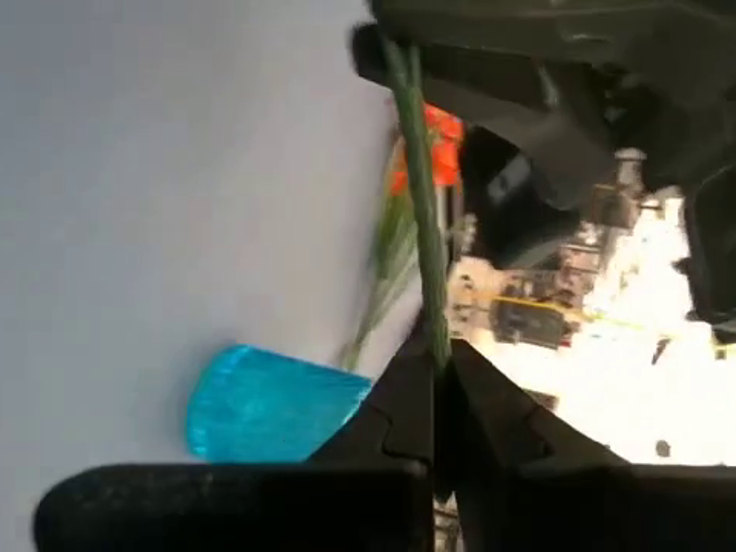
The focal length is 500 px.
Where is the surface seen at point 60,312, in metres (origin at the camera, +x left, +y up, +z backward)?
(0.102, -0.012, -0.167)

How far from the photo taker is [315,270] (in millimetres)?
330

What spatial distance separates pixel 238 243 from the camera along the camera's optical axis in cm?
25.0

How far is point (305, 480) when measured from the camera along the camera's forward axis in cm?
3.5

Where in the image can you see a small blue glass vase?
(269, 404)

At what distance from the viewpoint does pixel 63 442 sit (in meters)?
0.177

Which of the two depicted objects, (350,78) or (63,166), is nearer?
(63,166)

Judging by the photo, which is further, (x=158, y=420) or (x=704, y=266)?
(x=158, y=420)

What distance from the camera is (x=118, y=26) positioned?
167 millimetres

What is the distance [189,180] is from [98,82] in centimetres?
5.3

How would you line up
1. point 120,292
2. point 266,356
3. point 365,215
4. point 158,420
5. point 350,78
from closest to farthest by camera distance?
point 120,292 → point 158,420 → point 266,356 → point 350,78 → point 365,215

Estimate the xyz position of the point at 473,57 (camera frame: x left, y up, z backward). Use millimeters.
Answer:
(-23, 49, -110)

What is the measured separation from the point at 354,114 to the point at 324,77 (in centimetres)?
5.1

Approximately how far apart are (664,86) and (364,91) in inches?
10.12

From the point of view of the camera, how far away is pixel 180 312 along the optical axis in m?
0.220

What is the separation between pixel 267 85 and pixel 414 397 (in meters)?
0.212

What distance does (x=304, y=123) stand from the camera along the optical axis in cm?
28.5

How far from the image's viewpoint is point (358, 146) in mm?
357
